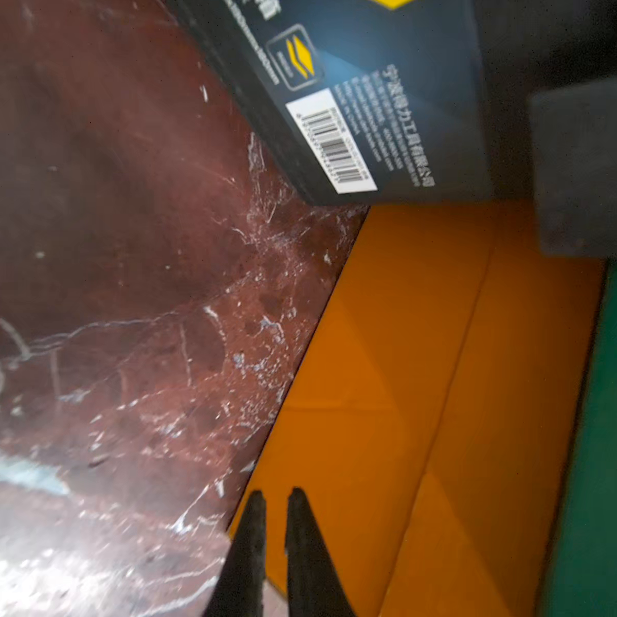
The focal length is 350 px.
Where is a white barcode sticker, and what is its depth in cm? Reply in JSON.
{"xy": [316, 114], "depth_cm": 11.9}
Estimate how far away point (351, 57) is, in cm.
9.7
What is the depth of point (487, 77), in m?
0.082
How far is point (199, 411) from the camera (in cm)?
14.9
